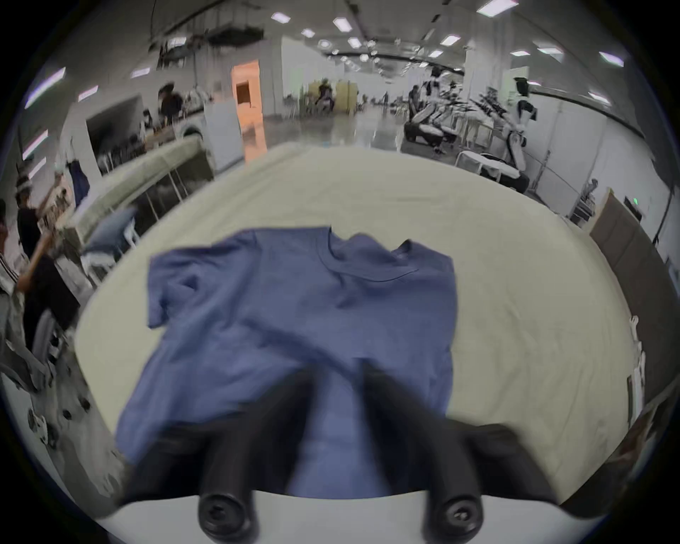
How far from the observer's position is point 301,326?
0.742 ft

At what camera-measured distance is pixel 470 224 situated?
41.2 cm

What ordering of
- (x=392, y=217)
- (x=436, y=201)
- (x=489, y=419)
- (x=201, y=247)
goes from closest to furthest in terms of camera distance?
1. (x=489, y=419)
2. (x=201, y=247)
3. (x=392, y=217)
4. (x=436, y=201)

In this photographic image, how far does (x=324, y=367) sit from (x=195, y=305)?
0.196m

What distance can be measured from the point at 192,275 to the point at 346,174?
488 millimetres

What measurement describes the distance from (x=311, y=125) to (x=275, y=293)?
527.0 centimetres

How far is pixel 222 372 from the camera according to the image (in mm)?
179

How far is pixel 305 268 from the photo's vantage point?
0.288m

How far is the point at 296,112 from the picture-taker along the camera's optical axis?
16.857ft

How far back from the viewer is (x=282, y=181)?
516 millimetres

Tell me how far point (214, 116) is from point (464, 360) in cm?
258.6

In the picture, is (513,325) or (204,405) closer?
(204,405)

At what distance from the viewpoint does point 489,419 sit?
0.499 ft

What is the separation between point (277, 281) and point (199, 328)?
124 millimetres

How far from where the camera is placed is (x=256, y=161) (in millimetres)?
661

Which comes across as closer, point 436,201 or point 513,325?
point 513,325

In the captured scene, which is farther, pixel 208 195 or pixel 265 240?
pixel 208 195

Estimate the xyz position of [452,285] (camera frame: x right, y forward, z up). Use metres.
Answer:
(0.165, 0.267, -0.019)

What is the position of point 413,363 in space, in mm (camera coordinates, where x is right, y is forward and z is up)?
(66, 162, -82)

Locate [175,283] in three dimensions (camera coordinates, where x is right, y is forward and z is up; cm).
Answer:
(-24.9, 23.9, -1.6)

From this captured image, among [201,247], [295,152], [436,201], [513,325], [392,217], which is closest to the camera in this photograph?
[513,325]

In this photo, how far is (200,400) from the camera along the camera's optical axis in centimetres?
15.5

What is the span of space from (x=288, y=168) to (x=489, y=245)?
24.50 inches
